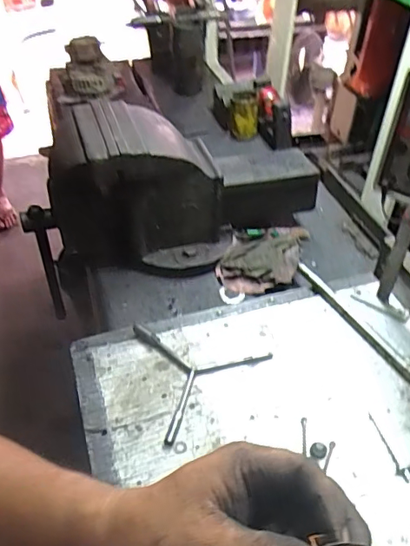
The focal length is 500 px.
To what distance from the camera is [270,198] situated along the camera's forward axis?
1.013m

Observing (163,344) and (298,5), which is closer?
(163,344)

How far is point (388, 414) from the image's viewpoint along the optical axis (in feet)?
2.394

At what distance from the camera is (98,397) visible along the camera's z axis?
0.747m

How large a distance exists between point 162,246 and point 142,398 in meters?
0.335

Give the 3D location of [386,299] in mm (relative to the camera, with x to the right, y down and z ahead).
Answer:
(329, 49, 901)

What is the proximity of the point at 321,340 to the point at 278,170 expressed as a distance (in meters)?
0.369

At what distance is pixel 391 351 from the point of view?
807mm

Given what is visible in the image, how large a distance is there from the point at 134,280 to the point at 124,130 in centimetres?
27.7

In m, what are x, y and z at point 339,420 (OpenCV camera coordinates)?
(0.197, 0.217, 0.724)

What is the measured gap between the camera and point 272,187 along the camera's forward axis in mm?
1002

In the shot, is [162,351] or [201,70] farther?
[201,70]

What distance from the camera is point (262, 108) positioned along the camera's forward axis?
132.7cm

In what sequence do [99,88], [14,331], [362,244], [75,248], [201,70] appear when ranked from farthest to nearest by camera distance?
[14,331]
[201,70]
[99,88]
[362,244]
[75,248]

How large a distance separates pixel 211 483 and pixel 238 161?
81.7cm

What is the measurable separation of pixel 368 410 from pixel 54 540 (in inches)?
21.27

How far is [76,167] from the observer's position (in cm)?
80.2

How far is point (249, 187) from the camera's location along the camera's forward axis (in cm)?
98.4

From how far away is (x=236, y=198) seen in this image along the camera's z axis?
38.60 inches

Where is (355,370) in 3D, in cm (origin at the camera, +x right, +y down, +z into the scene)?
(24.1, 15.5, 79.0)

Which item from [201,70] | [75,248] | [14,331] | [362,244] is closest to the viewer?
[75,248]

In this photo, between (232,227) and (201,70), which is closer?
(232,227)

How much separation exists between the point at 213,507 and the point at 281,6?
1691 mm
